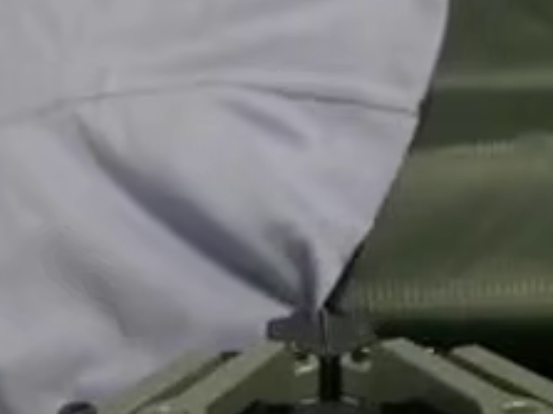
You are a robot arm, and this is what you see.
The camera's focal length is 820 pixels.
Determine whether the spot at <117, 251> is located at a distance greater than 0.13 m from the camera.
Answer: Yes
